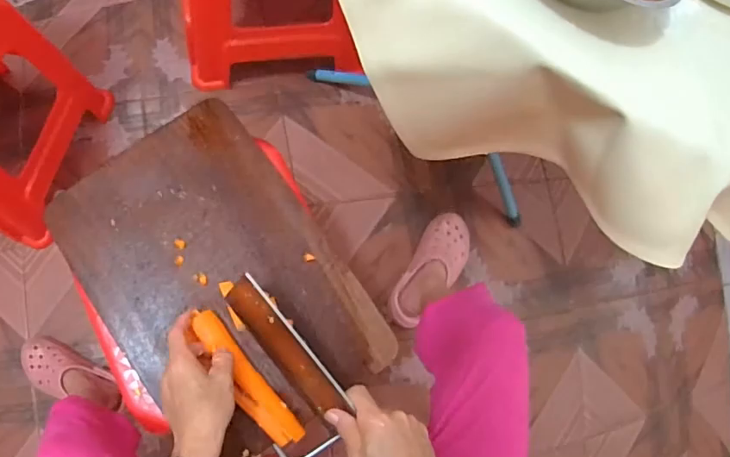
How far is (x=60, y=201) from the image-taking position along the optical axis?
1.769ft

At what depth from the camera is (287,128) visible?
1136 mm

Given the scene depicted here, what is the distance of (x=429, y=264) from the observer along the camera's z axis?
105.5 cm

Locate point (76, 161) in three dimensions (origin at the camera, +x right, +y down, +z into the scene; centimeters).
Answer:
(-61.9, -15.9, 103.4)

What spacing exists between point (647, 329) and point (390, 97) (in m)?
1.060

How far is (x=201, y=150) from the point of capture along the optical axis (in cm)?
58.2

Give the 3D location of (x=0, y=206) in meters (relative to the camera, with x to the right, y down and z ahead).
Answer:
(-0.650, -0.055, 0.798)

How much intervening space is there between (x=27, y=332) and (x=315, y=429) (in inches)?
28.54

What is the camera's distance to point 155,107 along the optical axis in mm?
1092

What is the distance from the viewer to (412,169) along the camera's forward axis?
45.98 inches

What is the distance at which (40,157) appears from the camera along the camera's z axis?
853 mm

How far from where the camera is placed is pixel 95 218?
54.3 centimetres

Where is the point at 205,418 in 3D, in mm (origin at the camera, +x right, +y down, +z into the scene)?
(-132, 162, 419)

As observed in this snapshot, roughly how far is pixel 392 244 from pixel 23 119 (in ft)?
2.958

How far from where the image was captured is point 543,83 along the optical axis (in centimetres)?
47.0
